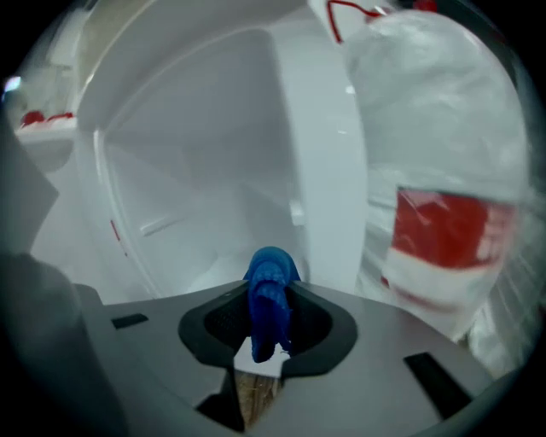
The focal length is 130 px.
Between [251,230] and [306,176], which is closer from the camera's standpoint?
[306,176]

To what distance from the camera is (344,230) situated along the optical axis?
0.068 meters

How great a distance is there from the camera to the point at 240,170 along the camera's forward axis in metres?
0.228

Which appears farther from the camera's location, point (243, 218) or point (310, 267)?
point (243, 218)

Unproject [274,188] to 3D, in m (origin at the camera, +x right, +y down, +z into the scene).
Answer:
(0.001, -0.052, 0.229)

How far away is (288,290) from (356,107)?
0.121 metres

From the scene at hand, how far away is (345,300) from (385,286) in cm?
8.4

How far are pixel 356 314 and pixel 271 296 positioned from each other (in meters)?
0.053

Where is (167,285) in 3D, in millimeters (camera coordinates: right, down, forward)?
(-191, 124, 179)

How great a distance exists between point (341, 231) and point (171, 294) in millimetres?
283

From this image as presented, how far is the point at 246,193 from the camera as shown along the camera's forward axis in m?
0.240

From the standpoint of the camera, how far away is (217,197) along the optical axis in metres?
0.252

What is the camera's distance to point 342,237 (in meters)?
0.070

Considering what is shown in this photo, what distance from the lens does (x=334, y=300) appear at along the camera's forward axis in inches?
2.63

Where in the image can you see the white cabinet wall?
(188,163)

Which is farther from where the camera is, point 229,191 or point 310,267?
point 229,191

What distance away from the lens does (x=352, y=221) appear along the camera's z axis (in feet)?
0.215

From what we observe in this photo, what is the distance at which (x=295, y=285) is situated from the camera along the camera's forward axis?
3.55 inches
